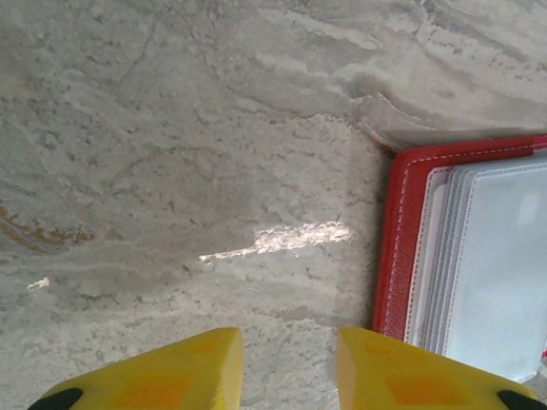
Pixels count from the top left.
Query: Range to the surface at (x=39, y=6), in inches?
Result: About 3.1 in
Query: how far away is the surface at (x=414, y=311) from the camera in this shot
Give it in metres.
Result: About 0.136 m
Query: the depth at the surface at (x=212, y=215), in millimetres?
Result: About 106 mm
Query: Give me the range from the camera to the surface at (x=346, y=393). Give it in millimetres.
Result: About 81 mm
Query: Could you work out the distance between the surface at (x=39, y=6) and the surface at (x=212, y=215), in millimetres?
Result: About 57 mm
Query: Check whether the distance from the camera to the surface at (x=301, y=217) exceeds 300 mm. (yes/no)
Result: No
